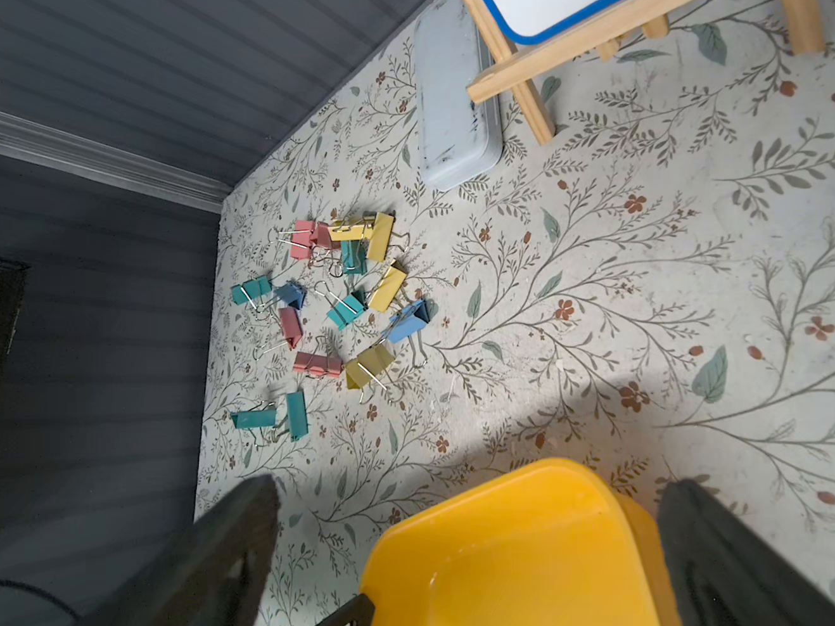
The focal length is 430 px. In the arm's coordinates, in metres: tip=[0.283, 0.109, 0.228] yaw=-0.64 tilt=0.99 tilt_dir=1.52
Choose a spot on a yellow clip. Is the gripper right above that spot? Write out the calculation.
Yellow clip: at (379, 242)
Where the gripper would land: (711, 438)
Gap right in the picture ≈ -0.312 m
Gap up in the picture ≈ 0.179 m
Picture right, in the arm's axes = (cos(yaw), sin(yaw)) = (cos(-0.64), sin(-0.64)) = (0.802, -0.597)
Picture up, in the arm's axes = (-sin(yaw), cos(yaw)) = (0.597, 0.802)
Move = gap right × picture right + gap up × picture up = -0.312 × (0.802, -0.597) + 0.179 × (0.597, 0.802) = (-0.143, 0.330) m
Goal = tip + move = (0.283, 0.109) + (-0.143, 0.330) = (0.140, 0.439) m
Distance to move = √((-0.143)² + 0.330²) = 0.360 m
Lined up (within 0.02 m)? 0.360 ≥ 0.02, so no
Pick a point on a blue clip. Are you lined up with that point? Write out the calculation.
Blue clip: at (412, 319)
Where the gripper would land: (711, 438)
Gap right in the picture ≈ -0.247 m
Gap up in the picture ≈ 0.090 m
Picture right, in the arm's axes = (cos(yaw), sin(yaw)) = (cos(-0.64), sin(-0.64)) = (0.802, -0.597)
Picture up, in the arm's axes = (-sin(yaw), cos(yaw)) = (0.597, 0.802)
Move = gap right × picture right + gap up × picture up = -0.247 × (0.802, -0.597) + 0.090 × (0.597, 0.802) = (-0.144, 0.220) m
Goal = tip + move = (0.283, 0.109) + (-0.144, 0.220) = (0.139, 0.329) m
Distance to move = √((-0.144)² + 0.220²) = 0.263 m
Lined up (within 0.02 m)? 0.263 ≥ 0.02, so no
